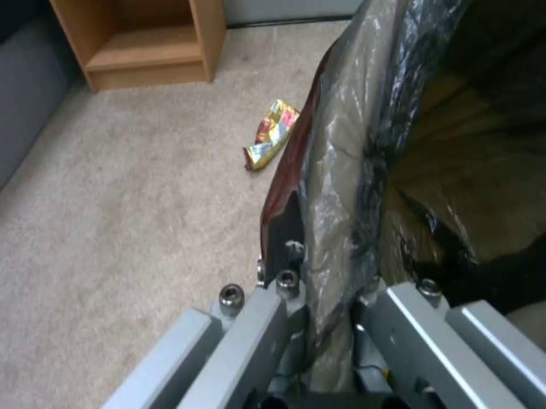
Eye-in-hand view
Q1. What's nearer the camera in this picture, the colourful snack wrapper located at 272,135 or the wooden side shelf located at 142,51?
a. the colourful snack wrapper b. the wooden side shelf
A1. a. the colourful snack wrapper

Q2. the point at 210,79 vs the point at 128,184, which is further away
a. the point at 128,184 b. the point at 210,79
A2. b. the point at 210,79

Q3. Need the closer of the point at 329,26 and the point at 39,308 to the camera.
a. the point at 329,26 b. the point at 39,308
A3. b. the point at 39,308

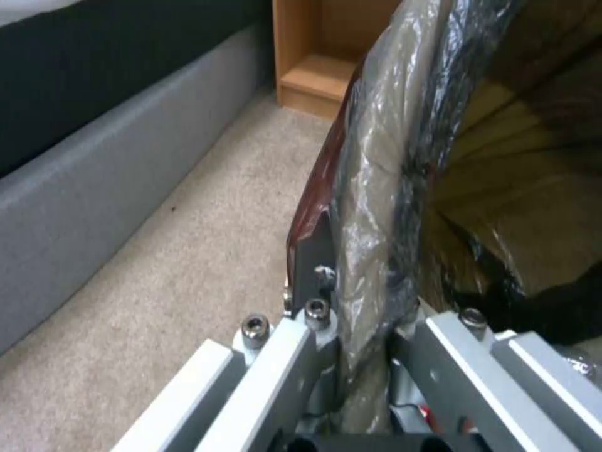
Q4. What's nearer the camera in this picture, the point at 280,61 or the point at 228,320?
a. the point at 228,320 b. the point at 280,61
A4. a. the point at 228,320

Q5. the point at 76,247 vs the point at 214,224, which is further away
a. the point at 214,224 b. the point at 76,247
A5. a. the point at 214,224

